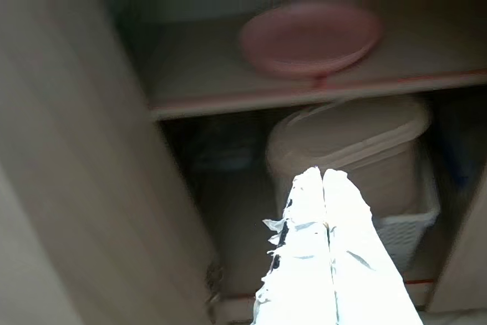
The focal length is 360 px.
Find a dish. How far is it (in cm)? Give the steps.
Pixel: (310, 37)
Edges: (239, 40), (379, 40)
Size in the image = 379 - 239 = 140 px
Actual size ~ 19.9 cm
Distance = focal length * actual size / size in the image = 360 * 19.9 / 140 = 51.2 cm
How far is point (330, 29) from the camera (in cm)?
55.5
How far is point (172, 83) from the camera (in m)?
0.494
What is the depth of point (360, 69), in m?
0.474
